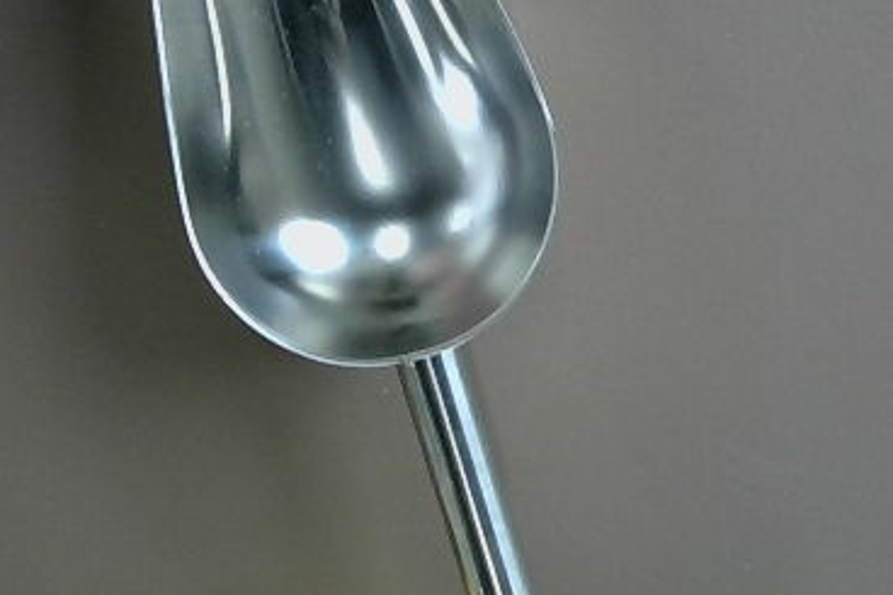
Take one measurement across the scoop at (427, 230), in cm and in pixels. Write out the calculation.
Real size ≈ 9.2 cm
Endpoints: (203, 266), (555, 211)
Size in the image = √((555 − 203)² + (266 − 211)²) = 356 px
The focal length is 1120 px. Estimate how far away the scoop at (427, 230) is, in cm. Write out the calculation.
Distance from the camera = focal length × real size ÷ size in the image = 1120 × 9.2 ÷ 356 = 28.9 cm
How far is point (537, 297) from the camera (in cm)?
34.3
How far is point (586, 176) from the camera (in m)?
0.333
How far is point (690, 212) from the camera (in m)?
0.338
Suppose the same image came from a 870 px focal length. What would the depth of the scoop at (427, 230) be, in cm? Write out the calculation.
Distance from the camera = focal length × real size ÷ size in the image = 870 × 9.2 ÷ 356 = 22.5 cm
